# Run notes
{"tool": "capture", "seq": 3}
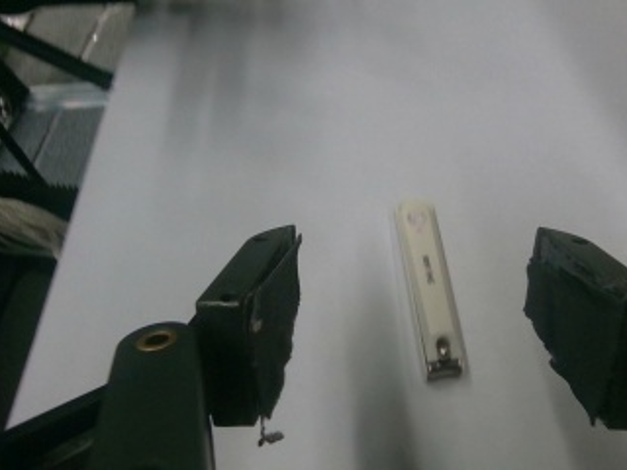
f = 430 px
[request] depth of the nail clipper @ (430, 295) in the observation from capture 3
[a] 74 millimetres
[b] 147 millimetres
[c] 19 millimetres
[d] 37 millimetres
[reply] [b]
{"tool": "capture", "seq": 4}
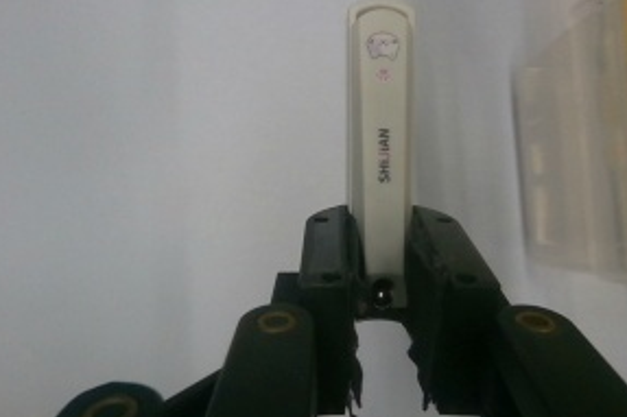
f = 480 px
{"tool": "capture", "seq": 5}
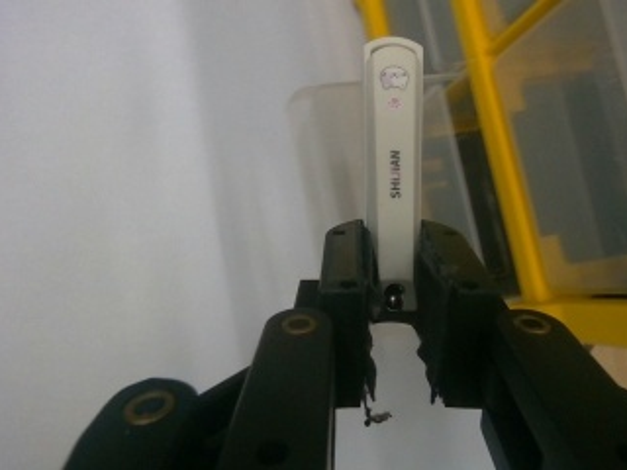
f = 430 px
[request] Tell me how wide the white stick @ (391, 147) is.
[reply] 11 millimetres
